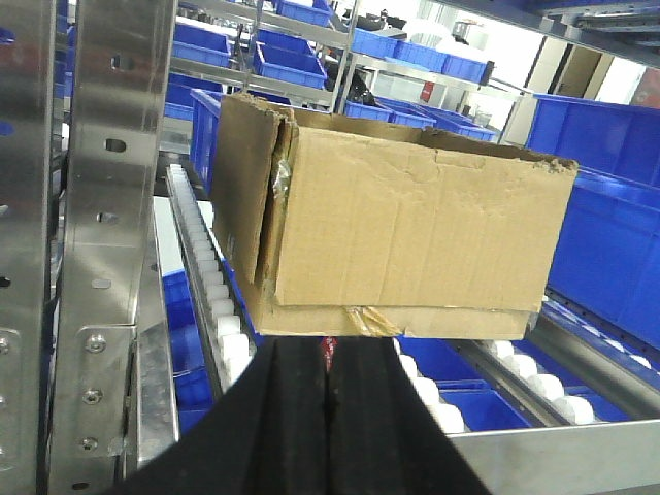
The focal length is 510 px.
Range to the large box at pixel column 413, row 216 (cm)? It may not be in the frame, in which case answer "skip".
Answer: 45.4 centimeters or so.
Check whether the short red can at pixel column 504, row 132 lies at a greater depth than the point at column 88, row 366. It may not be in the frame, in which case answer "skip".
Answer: skip
